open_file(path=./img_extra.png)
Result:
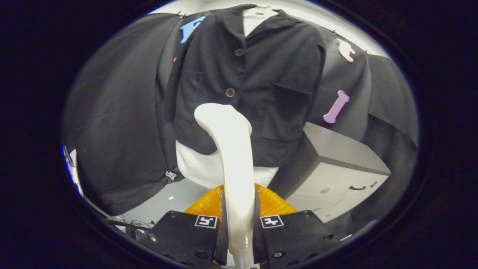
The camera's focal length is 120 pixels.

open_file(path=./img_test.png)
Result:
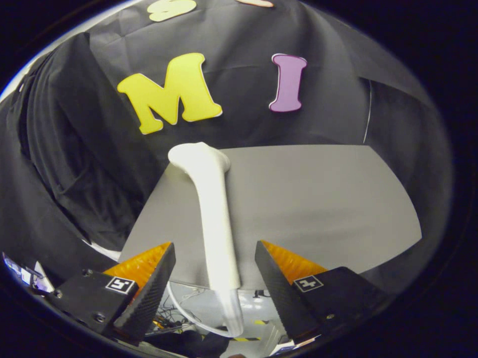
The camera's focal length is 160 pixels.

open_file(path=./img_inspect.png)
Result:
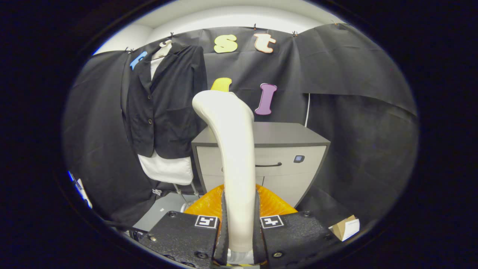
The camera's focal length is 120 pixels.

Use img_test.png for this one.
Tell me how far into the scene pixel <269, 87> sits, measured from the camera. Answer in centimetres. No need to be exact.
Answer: 55 centimeters.
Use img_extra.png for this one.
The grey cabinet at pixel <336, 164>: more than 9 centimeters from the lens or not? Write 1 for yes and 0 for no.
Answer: 1
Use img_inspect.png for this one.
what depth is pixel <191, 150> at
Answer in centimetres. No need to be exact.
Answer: 50 centimeters.
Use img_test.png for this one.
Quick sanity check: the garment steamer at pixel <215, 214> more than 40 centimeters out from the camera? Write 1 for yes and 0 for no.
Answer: 0
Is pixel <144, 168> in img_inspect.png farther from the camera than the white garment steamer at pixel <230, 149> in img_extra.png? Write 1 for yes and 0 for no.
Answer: 1
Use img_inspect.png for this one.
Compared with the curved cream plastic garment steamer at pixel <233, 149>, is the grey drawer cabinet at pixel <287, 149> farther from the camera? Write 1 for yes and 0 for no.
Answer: 1
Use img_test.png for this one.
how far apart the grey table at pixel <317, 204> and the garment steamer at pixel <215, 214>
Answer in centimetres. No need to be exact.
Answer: 16 centimeters.
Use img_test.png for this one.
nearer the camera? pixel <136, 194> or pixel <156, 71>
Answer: Pixel <136, 194>.
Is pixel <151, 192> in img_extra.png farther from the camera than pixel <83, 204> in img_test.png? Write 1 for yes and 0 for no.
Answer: 1
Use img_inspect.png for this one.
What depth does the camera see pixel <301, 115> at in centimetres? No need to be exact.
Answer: 103 centimeters.
